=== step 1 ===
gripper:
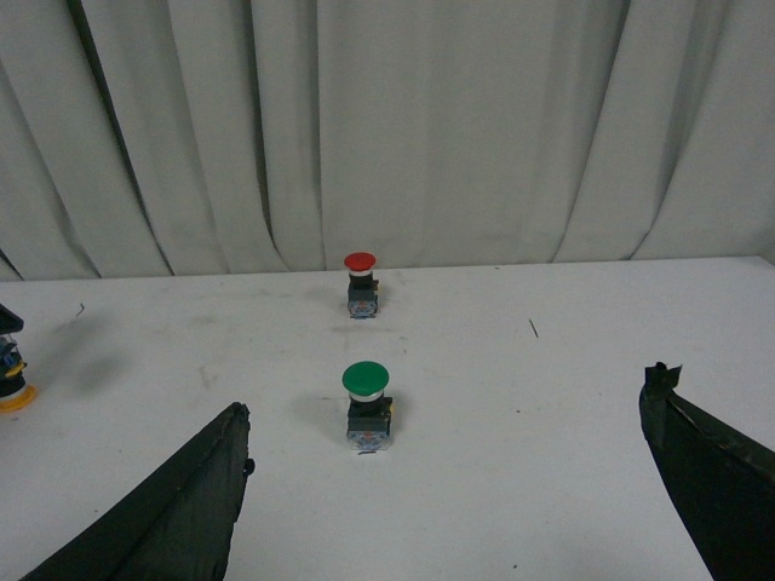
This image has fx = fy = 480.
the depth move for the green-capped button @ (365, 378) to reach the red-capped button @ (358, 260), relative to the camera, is farther
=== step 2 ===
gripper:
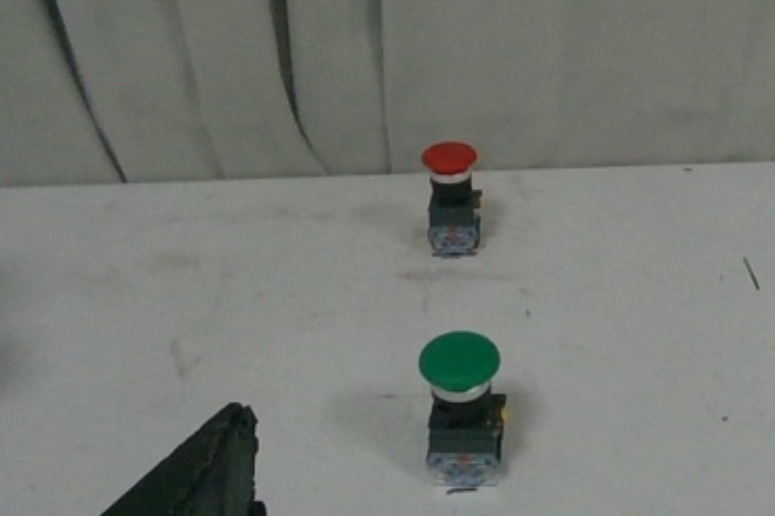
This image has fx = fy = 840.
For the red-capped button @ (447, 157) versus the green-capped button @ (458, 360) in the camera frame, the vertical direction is up.
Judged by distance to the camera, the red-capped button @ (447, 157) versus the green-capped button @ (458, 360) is farther.
